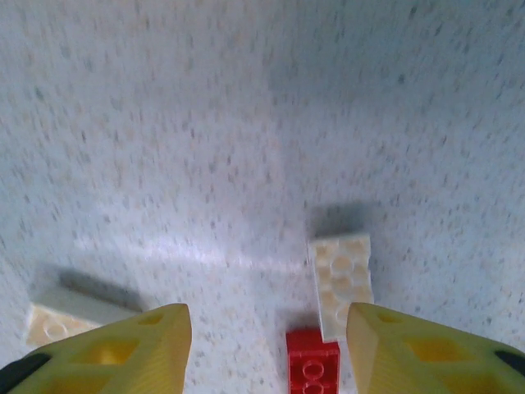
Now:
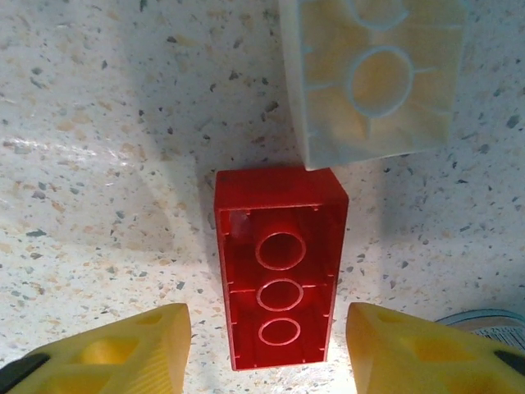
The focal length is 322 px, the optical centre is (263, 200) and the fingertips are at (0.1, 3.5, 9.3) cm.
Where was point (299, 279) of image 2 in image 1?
[322, 382]
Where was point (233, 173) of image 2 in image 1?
[293, 333]
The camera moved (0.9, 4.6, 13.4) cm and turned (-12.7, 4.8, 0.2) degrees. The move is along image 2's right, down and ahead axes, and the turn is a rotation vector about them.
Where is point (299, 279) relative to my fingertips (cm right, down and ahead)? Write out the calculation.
Same point in image 1: (322, 382)
Lens distortion: small, but the shift is too small to rely on once the turn is undone
Estimated depth ≈ 9.0 cm
Right of the camera = (x - centre x) · depth / focal length = (299 - 263) · 9.0 / 322 = 1.0 cm
Down from the camera = (y - centre y) · depth / focal length = (279 - 200) · 9.0 / 322 = 2.2 cm
Offset = (right, down, depth) - fingertips = (1.0, 2.2, 9.0) - (0.1, 3.5, 9.3) = (0.9, -1.3, -0.3) cm
Is that point where the fingertips would close? maybe
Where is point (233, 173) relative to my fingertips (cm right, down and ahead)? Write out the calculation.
Same point in image 1: (293, 333)
Lens distortion: small
Corrected for the turn = (293, 333) rotated by (12.7, -4.8, -0.2) degrees = (265, 255)
Shift in y = 255 - 173 = 82 px
Pixels from centre = 255 - 200 = 55 px
Depth = (focal length · move down - pixels from centre · move ahead) / shift = (322 · 4.6 - 55 · 13.4) / 82 = (1481.2 - 737) / 82 = 744.2 / 82 = 9.1 cm
Right of the camera = (x - centre x) · depth / focal length = (233 - 263) · 9.1 / 322 = -0.8 cm
Down from the camera = (y - centre y) · depth / focal length = (173 - 200) · 9.1 / 322 = -0.8 cm
Offset = (right, down, depth) - fingertips = (-0.8, -0.8, 9.1) - (0.1, 3.5, 9.3) = (-0.9, -4.3, -0.2) cm
Is that point where the fingertips would close? no
